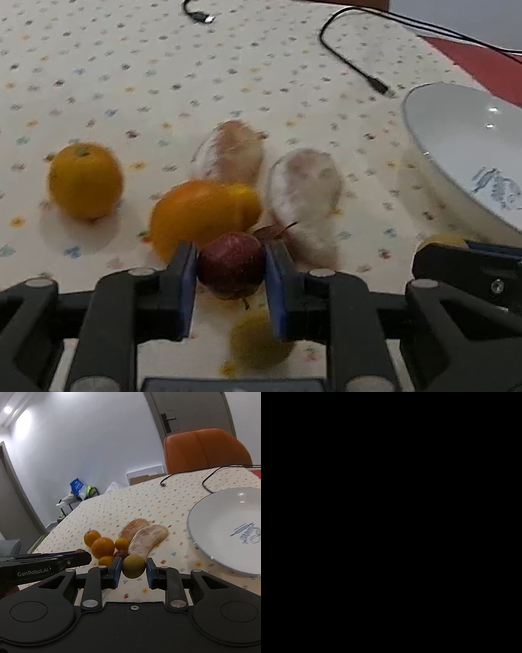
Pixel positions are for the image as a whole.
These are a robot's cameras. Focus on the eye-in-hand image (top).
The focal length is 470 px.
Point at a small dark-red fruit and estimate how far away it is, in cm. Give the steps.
Location: (233, 262)
Edge pixels: (231, 233), (231, 299)
Size in pixels = 299 - 233 = 66 px
Real size ~ 2.0 cm
Depth = focal length * real size / size in pixels = 470 * 2.0 / 66 = 14.2 cm
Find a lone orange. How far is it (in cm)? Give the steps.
Location: (85, 181)
Edge pixels: (86, 142), (86, 223)
Size in pixels = 223 - 142 = 81 px
Real size ~ 4.0 cm
Depth = focal length * real size / size in pixels = 470 * 4.0 / 81 = 23.2 cm
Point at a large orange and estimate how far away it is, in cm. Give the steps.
Location: (198, 216)
Edge pixels: (149, 234), (236, 196)
Size in pixels = sqrt((236 - 149)**2 + (234 - 196)**2) = 95 px
Real size ~ 4.3 cm
Depth = focal length * real size / size in pixels = 470 * 4.3 / 95 = 21.3 cm
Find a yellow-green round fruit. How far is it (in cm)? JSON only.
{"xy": [259, 341], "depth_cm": 18.2}
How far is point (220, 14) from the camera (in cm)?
50.7
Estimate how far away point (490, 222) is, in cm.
24.5
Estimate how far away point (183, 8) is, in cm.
49.8
